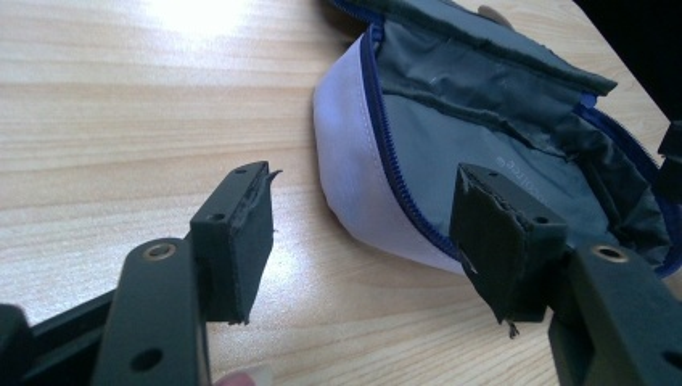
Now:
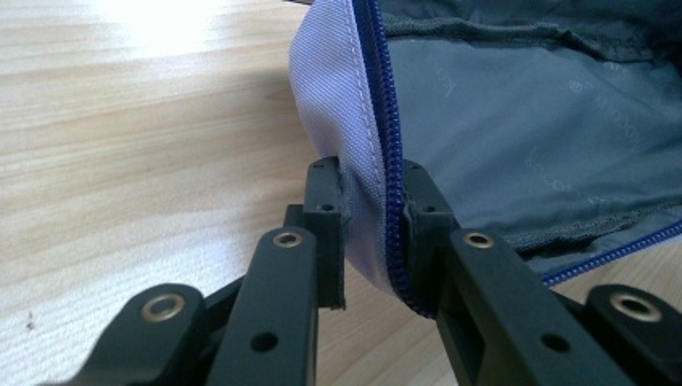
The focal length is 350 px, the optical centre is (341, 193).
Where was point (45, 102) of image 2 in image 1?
[69, 132]
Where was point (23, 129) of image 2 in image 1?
[28, 171]
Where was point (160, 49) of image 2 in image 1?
[231, 75]
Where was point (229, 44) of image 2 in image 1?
[313, 81]
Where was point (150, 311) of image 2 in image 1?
on the gripper
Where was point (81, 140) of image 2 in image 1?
[109, 198]
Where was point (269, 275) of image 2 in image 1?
on the gripper
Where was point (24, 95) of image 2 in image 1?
[42, 119]
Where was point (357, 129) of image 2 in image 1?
moved
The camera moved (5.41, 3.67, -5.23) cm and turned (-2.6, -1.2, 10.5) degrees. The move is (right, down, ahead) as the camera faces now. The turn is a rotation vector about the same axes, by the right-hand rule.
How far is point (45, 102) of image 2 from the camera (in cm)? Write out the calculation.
In image 1: (69, 132)
Lens distortion: small
Corrected for the turn = (69, 132) rotated by (2.6, 1.2, -10.5) degrees = (71, 166)
Parallax in y = 166 - 102 = 64 px
Pixels from centre = 166 - 193 = -27 px
Depth = (focal length * move down - pixels from centre * move ahead) / parallax = (350 * 3.67 - (-27) * (-5.23)) / 64 = (1284.5 - 141.21) / 64 = 1143.29 / 64 = 17.9 cm
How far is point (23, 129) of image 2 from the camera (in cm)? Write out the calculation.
In image 1: (28, 171)
Lens distortion: small
Corrected for the turn = (28, 171) rotated by (2.6, 1.2, -10.5) degrees = (41, 211)
Parallax in y = 211 - 129 = 82 px
Pixels from centre = 211 - 193 = 18 px
Depth = (focal length * move down - pixels from centre * move ahead) / parallax = (350 * 3.67 - 18 * (-5.23)) / 82 = (1284.5 - (-94.14)) / 82 = 1378.64 / 82 = 16.8 cm
